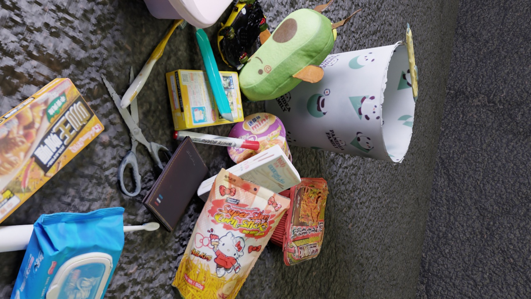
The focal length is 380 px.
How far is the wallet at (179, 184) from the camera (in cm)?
57.4
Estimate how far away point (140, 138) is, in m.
0.515
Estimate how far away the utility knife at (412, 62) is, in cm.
72.6
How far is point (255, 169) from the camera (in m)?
0.626
